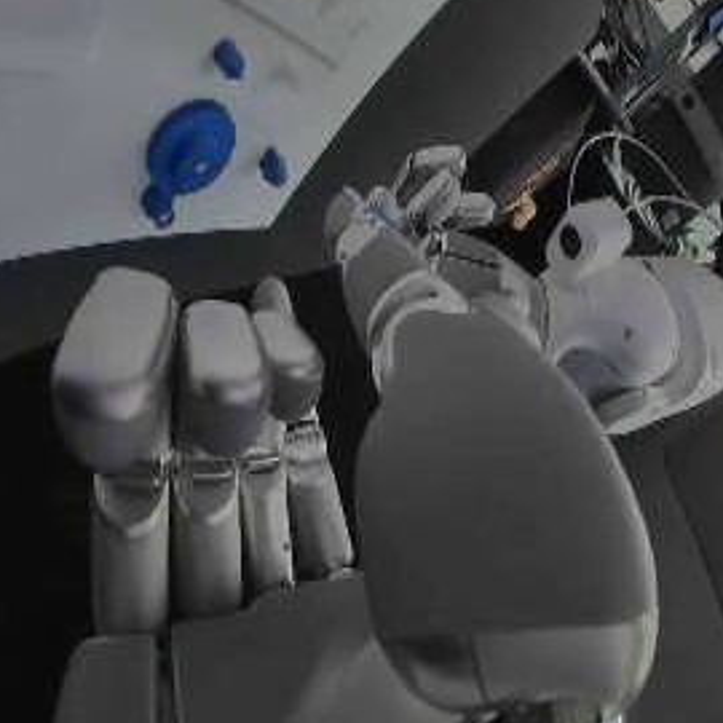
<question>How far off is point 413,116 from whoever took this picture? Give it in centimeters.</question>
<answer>38.3</answer>
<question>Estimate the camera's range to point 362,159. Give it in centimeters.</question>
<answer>39.7</answer>
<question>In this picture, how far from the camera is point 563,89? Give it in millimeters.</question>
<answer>994</answer>
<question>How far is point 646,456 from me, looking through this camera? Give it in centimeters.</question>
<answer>211.2</answer>
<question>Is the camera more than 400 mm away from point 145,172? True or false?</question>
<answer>false</answer>
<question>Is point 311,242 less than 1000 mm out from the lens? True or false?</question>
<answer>true</answer>
